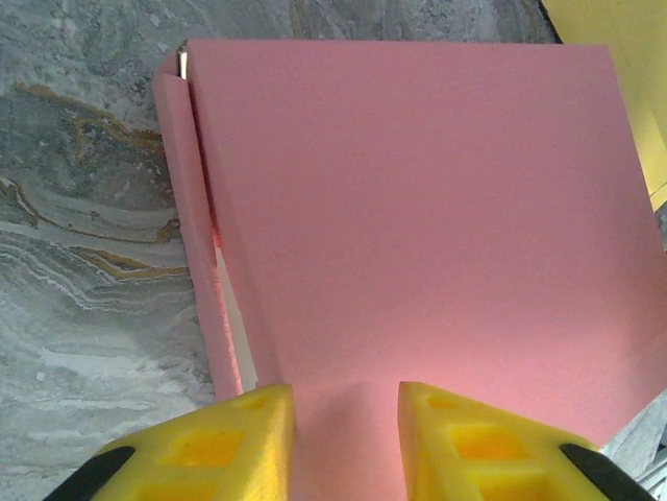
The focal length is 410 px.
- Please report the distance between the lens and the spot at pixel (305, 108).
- 110 mm
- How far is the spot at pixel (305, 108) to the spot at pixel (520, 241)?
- 84 mm
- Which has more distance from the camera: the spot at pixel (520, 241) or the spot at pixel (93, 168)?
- The spot at pixel (520, 241)
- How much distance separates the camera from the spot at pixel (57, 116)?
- 107 mm
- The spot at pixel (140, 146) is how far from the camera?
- 119 mm
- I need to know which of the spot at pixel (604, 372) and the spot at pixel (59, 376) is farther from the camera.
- The spot at pixel (604, 372)
